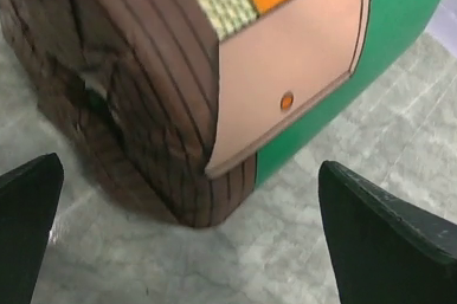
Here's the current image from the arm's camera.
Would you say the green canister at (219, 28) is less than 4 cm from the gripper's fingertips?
No
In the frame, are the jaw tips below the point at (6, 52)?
Yes
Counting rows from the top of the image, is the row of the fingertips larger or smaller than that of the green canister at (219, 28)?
Larger
